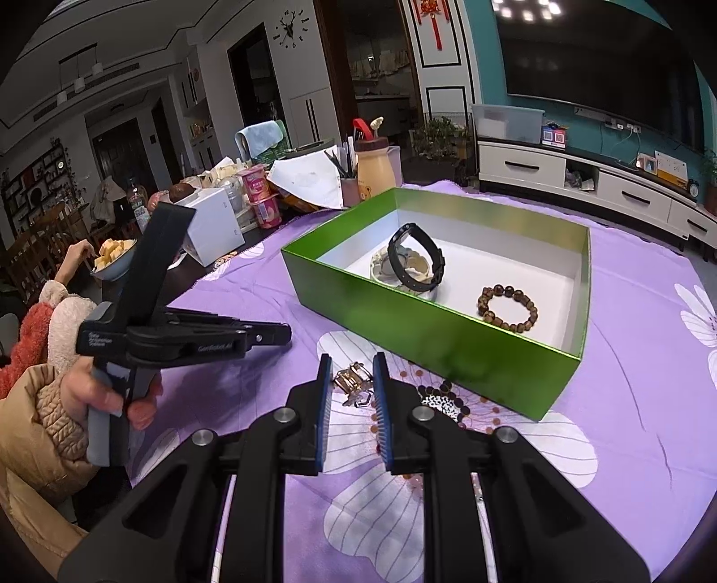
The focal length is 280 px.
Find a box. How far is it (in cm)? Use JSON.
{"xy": [491, 243], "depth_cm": 32.0}
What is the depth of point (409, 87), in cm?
308.1
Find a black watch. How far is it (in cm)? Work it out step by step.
Pixel: (412, 229)
Endpoints: (392, 236), (439, 283)
Size in the image = √((439 − 392)² + (283 − 236)²) = 66 px
Real size ≈ 6.8 cm
Distance = focal length × real size ÷ size in the image = 280 × 6.8 ÷ 66 = 28.8 cm
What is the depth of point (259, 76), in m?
3.052
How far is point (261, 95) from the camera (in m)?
3.221
